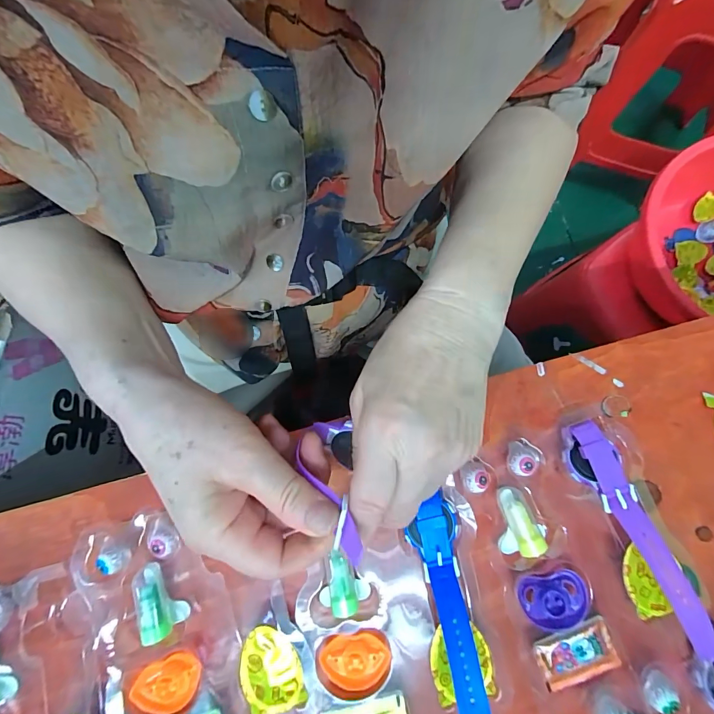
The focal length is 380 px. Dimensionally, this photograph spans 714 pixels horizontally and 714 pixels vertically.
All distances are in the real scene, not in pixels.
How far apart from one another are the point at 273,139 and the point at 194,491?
0.590 feet

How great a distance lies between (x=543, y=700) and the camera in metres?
0.25

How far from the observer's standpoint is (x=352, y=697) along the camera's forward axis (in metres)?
0.25

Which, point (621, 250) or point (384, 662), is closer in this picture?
point (384, 662)

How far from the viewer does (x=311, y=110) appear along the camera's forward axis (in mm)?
188

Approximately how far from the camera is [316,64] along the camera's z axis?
172 millimetres

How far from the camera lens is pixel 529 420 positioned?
297 mm

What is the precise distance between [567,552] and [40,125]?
0.38 meters

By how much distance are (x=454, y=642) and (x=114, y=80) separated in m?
0.35

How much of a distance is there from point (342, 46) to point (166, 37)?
0.247ft

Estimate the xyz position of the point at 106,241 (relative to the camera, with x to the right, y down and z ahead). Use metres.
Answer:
(-0.179, -0.083, 0.269)

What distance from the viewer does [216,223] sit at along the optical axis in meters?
0.22

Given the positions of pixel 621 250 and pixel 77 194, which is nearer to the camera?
pixel 77 194

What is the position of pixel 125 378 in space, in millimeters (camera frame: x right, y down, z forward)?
(-121, 11, 196)

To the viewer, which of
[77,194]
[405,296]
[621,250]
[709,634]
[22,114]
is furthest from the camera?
[621,250]

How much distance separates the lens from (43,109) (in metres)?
0.15

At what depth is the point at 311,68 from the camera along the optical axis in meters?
0.17

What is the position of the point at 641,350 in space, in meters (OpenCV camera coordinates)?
(0.232, -0.005, 0.306)

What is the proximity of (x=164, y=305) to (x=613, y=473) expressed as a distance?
1.110 feet

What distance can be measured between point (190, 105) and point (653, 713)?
0.45m

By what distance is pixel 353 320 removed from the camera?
0.35 metres

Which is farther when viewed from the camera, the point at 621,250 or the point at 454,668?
the point at 621,250

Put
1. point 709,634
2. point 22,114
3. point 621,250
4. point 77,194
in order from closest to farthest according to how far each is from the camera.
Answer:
point 22,114 < point 77,194 < point 709,634 < point 621,250
